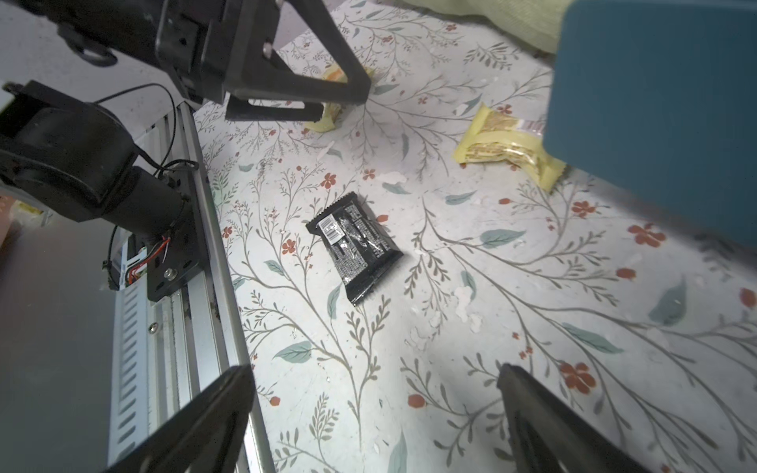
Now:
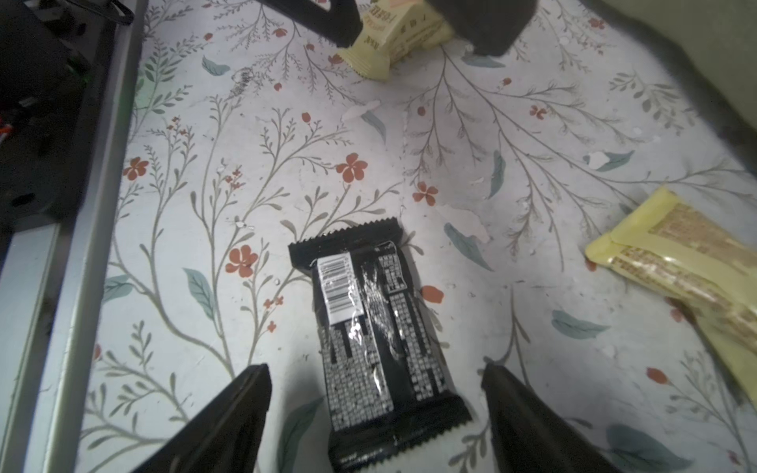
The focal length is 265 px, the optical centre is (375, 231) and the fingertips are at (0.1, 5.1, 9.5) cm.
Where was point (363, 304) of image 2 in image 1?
[343, 230]
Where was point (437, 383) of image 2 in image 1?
[385, 247]
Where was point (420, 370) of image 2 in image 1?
[375, 245]
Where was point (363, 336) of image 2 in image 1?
[347, 243]
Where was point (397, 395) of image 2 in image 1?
[368, 259]
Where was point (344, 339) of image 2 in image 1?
[339, 249]
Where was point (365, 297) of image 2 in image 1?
[343, 227]
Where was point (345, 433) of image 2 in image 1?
[350, 283]
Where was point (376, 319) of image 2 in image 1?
[350, 234]
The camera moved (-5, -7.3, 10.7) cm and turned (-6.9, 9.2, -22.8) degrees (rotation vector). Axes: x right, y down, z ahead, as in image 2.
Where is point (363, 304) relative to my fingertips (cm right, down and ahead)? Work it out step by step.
In image 1: (343, 230)
Lens distortion: small
With the camera's turn undone = (343, 230) rotated by (6.9, -9.2, 22.8) degrees = (309, 177)
Parallax in y = 177 - 304 = -127 px
Pixels from centre = 177 - 231 = -54 px
Depth = (focal length * move down - pixels from centre * move ahead) / parallax = (265 * (-7.3) - (-54) * 10.7) / (-127) = (-1934.5 - (-577.8)) / (-127) = -1356.7 / (-127) = 10.7 cm
Right of the camera ≈ -0.5 cm
Down from the camera ≈ 2.7 cm
Offset = (right, down, depth) - fingertips = (-0.5, 2.7, 10.7) - (0.1, 5.1, 9.5) = (-0.6, -2.4, 1.2) cm
Would the fingertips close on that exact spot? no
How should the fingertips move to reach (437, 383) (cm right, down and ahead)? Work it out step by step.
In image 1: (385, 247)
Lens distortion: small
With the camera's turn undone = (385, 247) rotated by (6.9, -9.2, 22.8) degrees = (343, 210)
Parallax in y = 210 - 383 = -173 px
Pixels from centre = 210 - 231 = -21 px
Depth = (focal length * move down - pixels from centre * move ahead) / parallax = (265 * (-7.3) - (-21) * 10.7) / (-173) = (-1934.5 - (-224.7)) / (-173) = -1709.8 / (-173) = 9.9 cm
Right of the camera ≈ 2.3 cm
Down from the camera ≈ 5.3 cm
Offset = (right, down, depth) - fingertips = (2.3, 5.3, 9.9) - (0.1, 5.1, 9.5) = (2.2, 0.2, 0.4) cm
Would the fingertips close on that exact spot? maybe
